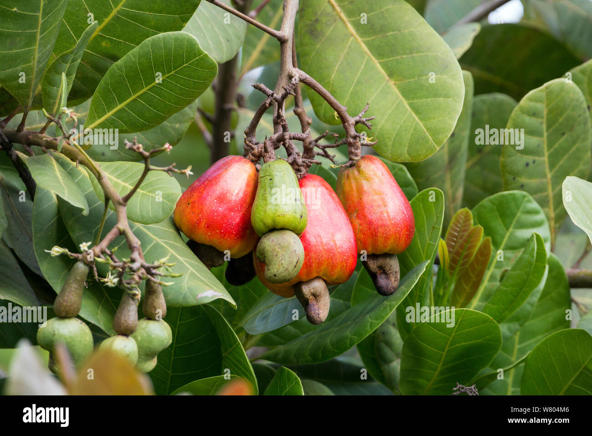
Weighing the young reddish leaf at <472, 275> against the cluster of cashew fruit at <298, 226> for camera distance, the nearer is the cluster of cashew fruit.
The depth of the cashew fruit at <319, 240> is 23.7 inches.
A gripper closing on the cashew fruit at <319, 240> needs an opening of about 2.9 inches.
